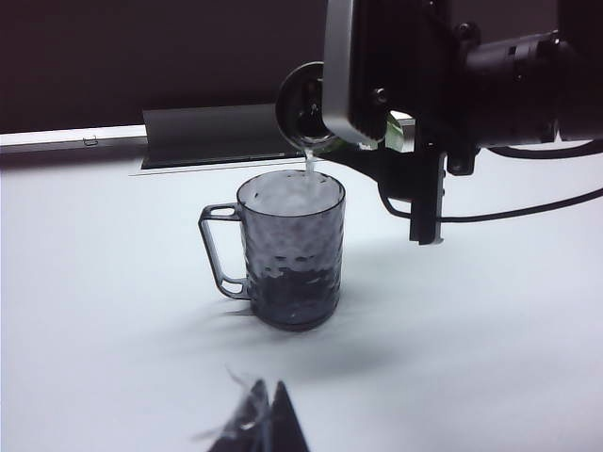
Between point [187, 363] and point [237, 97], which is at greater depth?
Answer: point [237, 97]
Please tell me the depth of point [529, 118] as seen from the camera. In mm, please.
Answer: 219
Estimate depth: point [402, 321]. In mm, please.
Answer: 325
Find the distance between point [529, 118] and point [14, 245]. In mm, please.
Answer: 453
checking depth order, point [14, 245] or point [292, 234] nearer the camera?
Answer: point [292, 234]
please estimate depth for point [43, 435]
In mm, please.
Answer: 247
